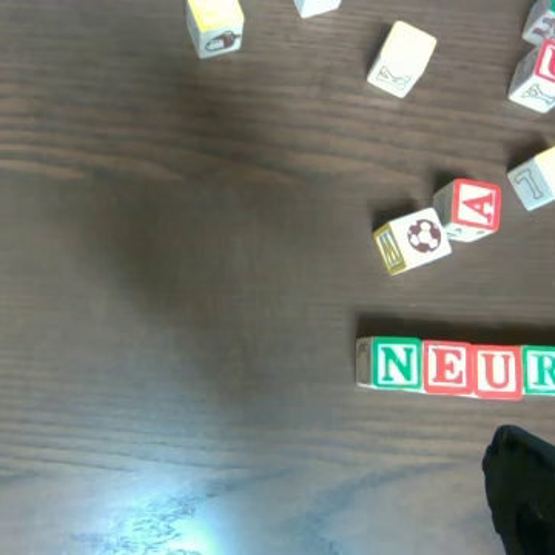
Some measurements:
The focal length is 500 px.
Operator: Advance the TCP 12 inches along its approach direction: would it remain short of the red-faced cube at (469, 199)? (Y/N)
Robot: N
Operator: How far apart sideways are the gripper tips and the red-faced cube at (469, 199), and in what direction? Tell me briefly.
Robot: From here, 5.6 inches to the right.
